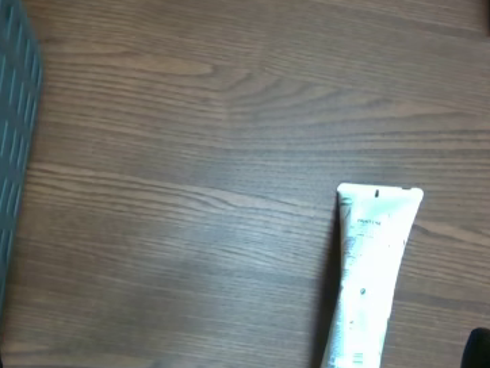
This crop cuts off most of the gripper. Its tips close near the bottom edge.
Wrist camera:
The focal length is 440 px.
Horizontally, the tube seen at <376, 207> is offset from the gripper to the right.
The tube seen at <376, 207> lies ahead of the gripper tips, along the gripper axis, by 0.285 m.
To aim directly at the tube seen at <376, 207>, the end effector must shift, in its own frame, down.
